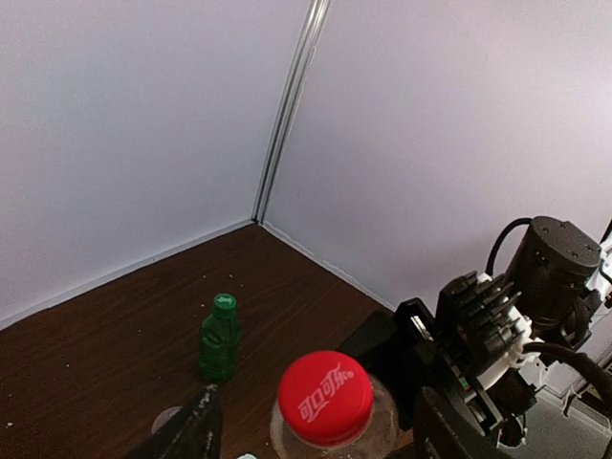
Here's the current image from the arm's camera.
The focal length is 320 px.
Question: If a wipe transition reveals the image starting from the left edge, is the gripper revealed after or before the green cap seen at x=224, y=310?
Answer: After

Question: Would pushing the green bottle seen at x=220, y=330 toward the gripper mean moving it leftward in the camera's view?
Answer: No

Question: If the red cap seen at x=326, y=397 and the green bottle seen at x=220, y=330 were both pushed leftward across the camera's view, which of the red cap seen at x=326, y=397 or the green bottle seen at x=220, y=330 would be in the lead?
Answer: The green bottle

